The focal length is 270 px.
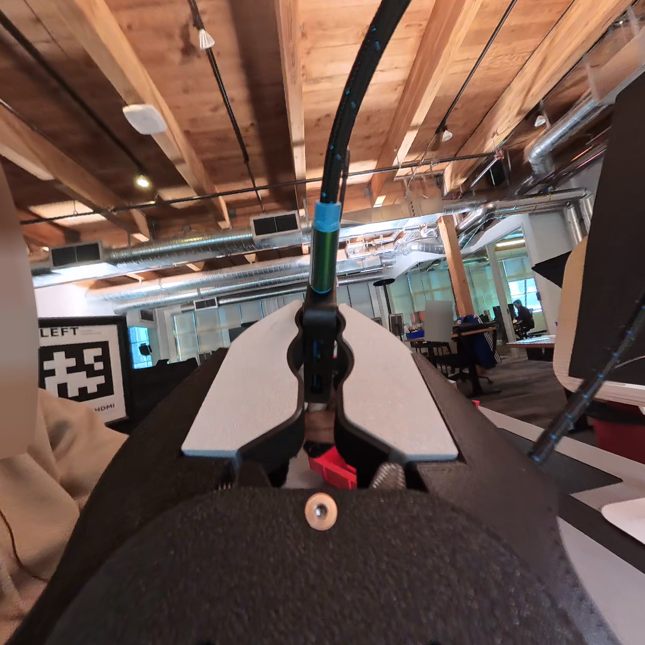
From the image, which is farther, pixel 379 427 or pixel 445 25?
pixel 445 25

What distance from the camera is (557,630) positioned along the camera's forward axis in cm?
3.8

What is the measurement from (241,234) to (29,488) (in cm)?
390.1

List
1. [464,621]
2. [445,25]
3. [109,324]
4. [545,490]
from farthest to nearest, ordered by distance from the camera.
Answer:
[445,25], [109,324], [545,490], [464,621]

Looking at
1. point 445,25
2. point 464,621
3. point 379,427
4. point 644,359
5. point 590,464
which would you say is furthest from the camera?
point 445,25

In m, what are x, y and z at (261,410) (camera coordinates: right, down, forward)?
(-0.016, 0.024, 0.073)

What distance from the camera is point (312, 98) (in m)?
2.730

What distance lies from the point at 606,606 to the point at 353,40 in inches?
129.98

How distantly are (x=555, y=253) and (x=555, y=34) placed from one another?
119.28 inches

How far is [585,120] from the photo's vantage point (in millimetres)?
2687

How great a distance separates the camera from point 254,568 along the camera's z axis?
0.140ft

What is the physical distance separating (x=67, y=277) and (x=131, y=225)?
3.979 ft

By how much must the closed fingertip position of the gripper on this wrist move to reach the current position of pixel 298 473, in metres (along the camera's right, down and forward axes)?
(-0.051, 0.339, 0.449)

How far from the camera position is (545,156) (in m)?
3.290

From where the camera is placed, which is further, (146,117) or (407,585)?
(146,117)

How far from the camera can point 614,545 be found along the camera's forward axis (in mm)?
293

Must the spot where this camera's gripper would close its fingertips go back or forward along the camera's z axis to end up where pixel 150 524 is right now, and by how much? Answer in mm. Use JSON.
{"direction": "back", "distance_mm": 96}

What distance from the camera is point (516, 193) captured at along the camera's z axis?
408.6 centimetres

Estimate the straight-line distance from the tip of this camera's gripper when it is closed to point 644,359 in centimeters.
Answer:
38.6

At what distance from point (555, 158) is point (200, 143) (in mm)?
4674

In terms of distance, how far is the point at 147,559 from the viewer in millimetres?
43

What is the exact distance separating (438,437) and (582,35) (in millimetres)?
3913

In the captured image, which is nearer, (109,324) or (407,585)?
(407,585)

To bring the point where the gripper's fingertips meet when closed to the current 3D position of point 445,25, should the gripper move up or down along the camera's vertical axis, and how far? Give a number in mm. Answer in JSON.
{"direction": "up", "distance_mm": 2270}

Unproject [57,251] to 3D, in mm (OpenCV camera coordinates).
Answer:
(-3533, -953, 3614)

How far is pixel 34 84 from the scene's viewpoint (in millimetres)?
2155

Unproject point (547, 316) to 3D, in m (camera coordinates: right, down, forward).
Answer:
(3.711, -0.102, 4.458)
